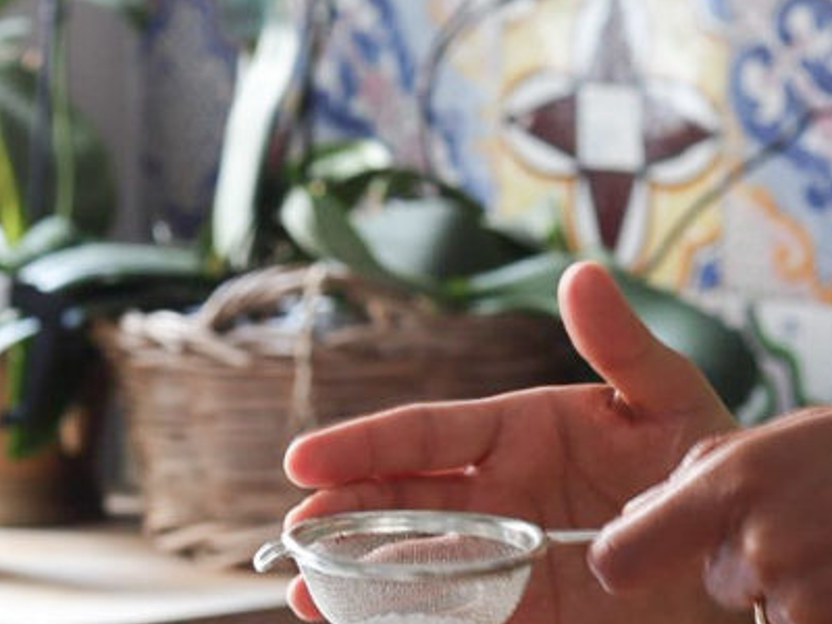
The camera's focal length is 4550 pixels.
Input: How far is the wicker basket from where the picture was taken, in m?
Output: 2.74
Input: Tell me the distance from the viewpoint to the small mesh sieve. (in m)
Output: 1.48
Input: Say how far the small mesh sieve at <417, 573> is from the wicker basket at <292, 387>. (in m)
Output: 1.28
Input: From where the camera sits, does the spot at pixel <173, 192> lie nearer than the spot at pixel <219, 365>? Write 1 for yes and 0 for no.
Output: 0
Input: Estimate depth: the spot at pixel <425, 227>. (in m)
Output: 2.84
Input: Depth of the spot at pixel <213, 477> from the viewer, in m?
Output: 2.82
